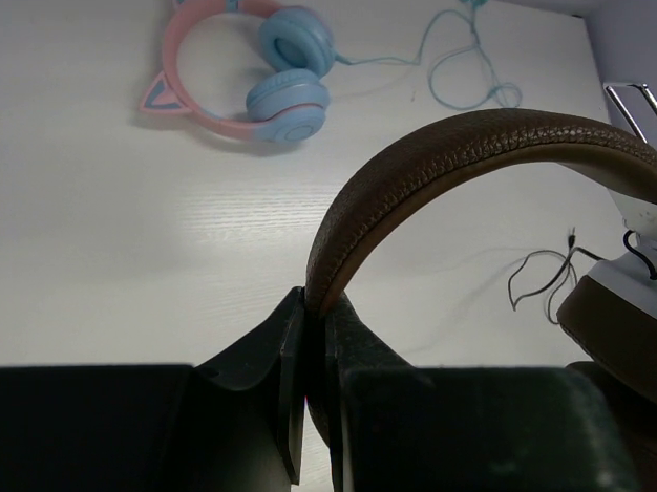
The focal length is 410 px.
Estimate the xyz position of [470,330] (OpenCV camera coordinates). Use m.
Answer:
(0.190, 0.113, 0.543)

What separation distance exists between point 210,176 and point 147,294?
137 mm

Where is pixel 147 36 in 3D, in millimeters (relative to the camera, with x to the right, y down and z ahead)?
(-193, -224, 439)

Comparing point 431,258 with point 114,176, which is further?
point 431,258

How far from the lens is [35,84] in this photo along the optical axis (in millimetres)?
388

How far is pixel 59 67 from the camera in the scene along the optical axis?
1.308ft

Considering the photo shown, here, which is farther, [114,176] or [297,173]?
[297,173]

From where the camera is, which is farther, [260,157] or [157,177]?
[260,157]

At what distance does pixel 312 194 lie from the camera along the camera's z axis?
1.593 feet

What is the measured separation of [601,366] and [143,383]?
0.179 m

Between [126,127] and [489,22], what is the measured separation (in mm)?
587

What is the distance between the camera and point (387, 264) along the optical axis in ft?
1.676

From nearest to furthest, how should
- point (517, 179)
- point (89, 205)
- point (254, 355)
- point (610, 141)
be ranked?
point (254, 355), point (610, 141), point (89, 205), point (517, 179)

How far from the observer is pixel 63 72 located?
1.311 ft

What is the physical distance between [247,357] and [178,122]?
1.348 ft

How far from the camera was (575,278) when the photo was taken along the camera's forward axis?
642mm

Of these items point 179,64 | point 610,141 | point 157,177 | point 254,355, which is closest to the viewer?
point 254,355

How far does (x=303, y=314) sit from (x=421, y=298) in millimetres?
428

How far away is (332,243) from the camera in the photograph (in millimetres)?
116

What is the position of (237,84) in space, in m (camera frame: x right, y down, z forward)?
(-0.104, -0.185, 0.471)

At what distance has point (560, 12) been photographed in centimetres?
75.2

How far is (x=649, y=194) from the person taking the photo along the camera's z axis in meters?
0.120

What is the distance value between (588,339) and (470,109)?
0.526m
